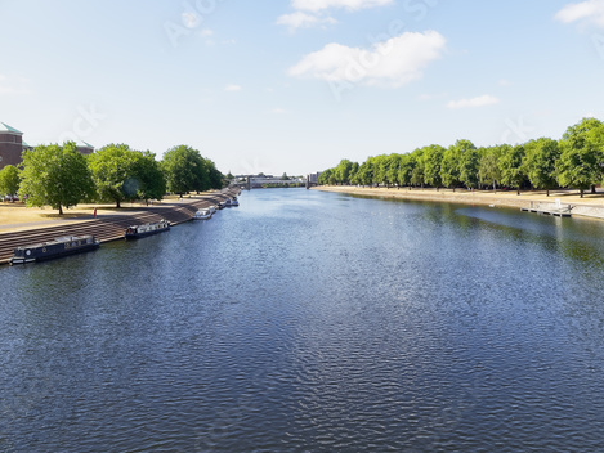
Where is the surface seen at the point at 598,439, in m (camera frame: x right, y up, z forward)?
(10.95, -7.91, 19.20)

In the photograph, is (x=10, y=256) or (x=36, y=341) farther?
(x=10, y=256)

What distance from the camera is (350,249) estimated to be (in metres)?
74.8

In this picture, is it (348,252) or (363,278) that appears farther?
(348,252)

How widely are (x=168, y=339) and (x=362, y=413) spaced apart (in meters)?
15.3

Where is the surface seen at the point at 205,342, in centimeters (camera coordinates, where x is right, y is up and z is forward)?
(-577, -707, 3176)

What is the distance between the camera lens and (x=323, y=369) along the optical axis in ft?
88.4

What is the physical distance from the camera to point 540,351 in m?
29.2

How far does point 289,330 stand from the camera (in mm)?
34125

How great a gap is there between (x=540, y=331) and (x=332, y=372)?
15.1 meters

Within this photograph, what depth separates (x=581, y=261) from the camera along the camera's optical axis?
58404 mm

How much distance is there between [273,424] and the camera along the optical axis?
21071 millimetres

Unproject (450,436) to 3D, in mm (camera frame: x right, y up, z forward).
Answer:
(5572, -7952, 19646)

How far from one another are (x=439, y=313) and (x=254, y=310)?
1363 cm

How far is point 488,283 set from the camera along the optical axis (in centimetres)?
4850

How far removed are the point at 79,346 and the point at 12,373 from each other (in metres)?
4.69

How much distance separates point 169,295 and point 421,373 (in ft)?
84.3

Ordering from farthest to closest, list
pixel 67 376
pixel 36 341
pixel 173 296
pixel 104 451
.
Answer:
pixel 173 296 > pixel 36 341 > pixel 67 376 > pixel 104 451

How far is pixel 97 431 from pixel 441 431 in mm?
13247

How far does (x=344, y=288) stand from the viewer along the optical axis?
4713cm

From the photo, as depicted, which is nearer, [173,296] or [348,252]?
[173,296]

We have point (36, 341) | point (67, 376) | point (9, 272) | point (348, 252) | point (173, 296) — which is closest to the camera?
point (67, 376)

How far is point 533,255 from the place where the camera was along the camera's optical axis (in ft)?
211
